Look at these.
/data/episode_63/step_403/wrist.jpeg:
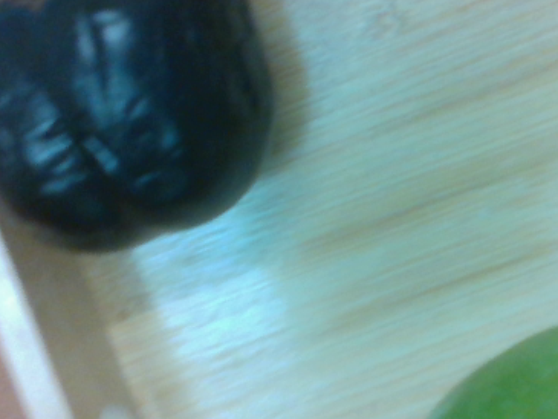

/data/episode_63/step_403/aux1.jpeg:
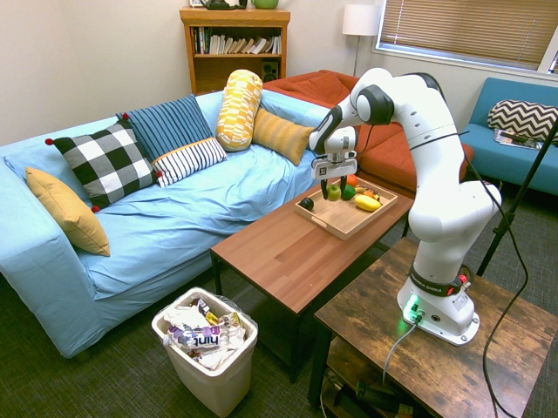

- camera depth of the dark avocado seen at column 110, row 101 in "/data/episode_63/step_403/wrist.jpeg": 183 mm
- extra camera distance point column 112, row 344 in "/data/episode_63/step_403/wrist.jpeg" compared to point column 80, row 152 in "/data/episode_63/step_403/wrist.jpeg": 45 mm
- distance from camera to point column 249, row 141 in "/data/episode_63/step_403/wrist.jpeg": 198 mm
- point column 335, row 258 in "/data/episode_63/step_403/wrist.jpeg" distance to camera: 222 mm
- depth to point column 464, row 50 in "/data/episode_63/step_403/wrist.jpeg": 212 mm
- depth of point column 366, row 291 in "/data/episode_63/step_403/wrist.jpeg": 222 mm
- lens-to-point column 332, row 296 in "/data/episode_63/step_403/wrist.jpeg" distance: 224 mm
